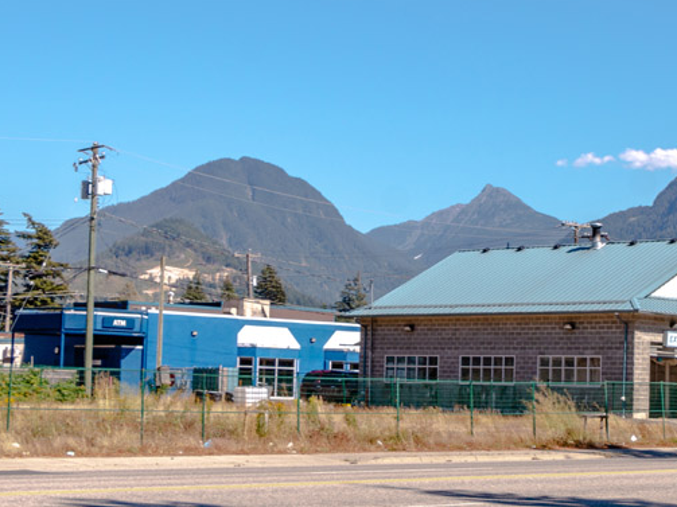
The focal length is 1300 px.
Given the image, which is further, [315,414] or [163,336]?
[163,336]

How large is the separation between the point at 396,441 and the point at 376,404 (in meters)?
11.2

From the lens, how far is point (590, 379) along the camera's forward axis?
44921 mm

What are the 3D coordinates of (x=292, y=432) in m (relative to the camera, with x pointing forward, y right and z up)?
(30.77, -1.02, -4.14)

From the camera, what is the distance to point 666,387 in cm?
3865

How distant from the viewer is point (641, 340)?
4415cm

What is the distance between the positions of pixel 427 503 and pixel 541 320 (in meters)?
30.1

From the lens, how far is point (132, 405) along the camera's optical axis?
30.3 m

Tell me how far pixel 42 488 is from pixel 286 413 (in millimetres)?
12694

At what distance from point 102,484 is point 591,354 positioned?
91.8 feet

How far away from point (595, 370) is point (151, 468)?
23.6 metres

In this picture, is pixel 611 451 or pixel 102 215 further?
pixel 102 215

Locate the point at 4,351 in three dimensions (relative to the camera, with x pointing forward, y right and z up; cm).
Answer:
(7163, -1745, -512)

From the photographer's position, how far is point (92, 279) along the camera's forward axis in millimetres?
57172

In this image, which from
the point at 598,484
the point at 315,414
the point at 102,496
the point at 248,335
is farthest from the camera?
the point at 248,335

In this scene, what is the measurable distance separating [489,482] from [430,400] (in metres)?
18.3

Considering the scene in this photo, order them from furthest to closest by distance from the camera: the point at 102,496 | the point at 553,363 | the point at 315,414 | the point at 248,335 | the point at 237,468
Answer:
the point at 248,335 > the point at 553,363 > the point at 315,414 > the point at 237,468 > the point at 102,496

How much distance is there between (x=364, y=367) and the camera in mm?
53412

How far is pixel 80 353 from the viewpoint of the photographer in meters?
67.7

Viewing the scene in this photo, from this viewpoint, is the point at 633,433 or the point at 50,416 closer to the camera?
the point at 50,416

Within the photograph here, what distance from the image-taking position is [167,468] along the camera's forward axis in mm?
24673

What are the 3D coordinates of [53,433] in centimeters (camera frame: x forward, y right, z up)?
(2827, -588, -374)

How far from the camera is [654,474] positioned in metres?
24.1
